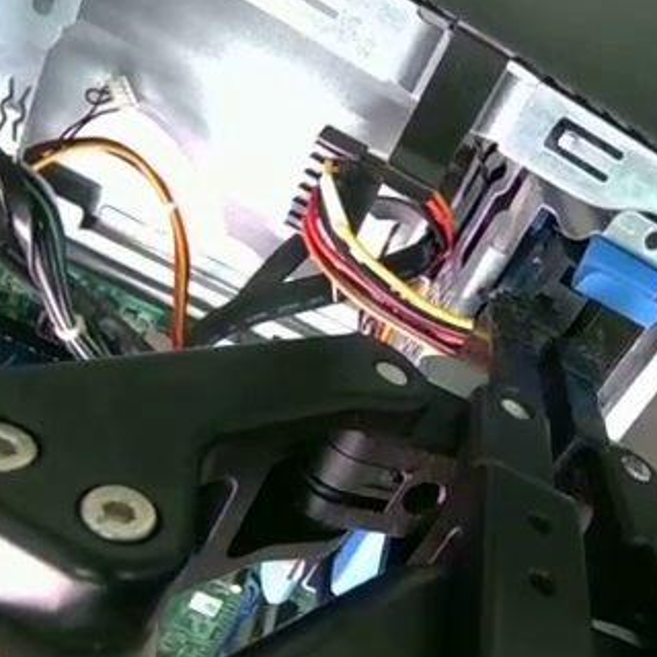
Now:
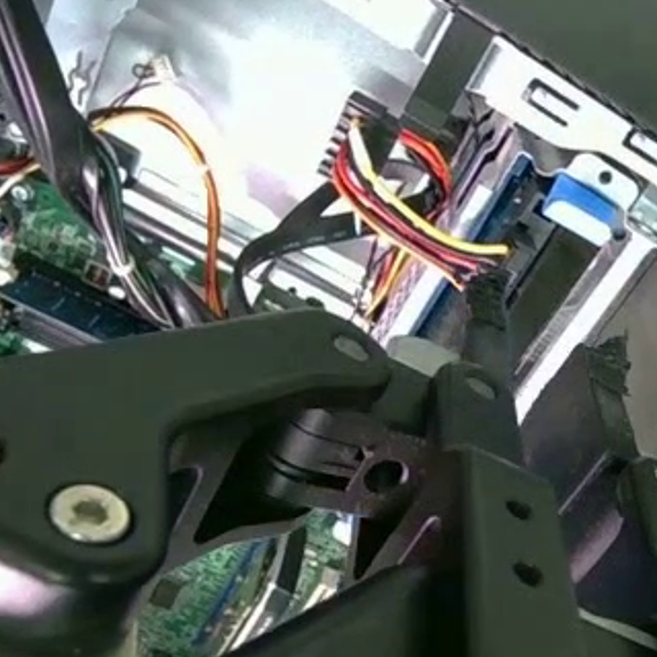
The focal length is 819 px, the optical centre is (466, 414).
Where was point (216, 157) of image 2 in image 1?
[185, 193]
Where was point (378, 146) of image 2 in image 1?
[357, 195]
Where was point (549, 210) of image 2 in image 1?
[580, 282]
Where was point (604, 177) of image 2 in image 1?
[652, 240]
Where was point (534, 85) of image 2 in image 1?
[562, 126]
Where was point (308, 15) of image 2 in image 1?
[288, 29]
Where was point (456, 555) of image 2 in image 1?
on the gripper
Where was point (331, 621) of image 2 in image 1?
on the gripper
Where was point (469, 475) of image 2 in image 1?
on the gripper
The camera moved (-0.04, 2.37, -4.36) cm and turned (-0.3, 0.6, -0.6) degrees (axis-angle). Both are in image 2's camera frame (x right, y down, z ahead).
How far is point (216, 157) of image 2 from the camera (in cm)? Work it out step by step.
In image 1: (185, 193)
Lens distortion: small
Corrected for the turn = (185, 193) rotated by (0.3, -0.6, 0.6) degrees = (177, 185)
Shift in x = 177 - 216 = -39 px
Pixels from centre = 177 - 466 = -289 px
Depth = (focal length * move right - pixels from centre * move ahead) / shift = (819 * (-0.04) - (-289) * (-4.36)) / (-39) = (-32.76 - 1260.04) / (-39) = -1292.8 / (-39) = 33.1 cm
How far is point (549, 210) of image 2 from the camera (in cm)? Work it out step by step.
In image 1: (580, 282)
Lens distortion: small
Corrected for the turn = (580, 282) rotated by (0.3, -0.6, 0.6) degrees = (573, 279)
Shift in y = 279 - 210 = 69 px
Pixels from centre = 279 - 414 = -135 px
Depth = (focal length * move down - pixels from centre * move ahead) / shift = (819 * 2.37 - (-135) * (-4.36)) / 69 = (1941.03 - 588.6) / 69 = 1352.43 / 69 = 19.6 cm
